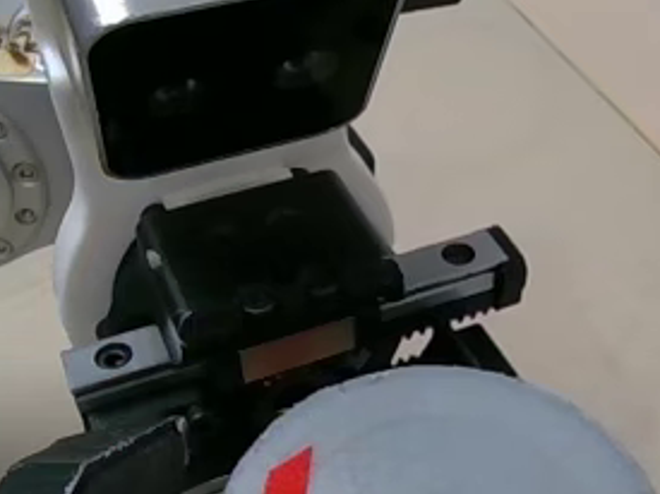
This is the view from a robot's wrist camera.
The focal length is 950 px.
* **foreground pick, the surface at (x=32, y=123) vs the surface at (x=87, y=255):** surface at (x=87, y=255)
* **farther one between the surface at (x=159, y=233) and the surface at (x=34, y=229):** surface at (x=34, y=229)
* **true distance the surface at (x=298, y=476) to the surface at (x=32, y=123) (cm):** 13.4
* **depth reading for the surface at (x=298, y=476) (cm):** 10.5
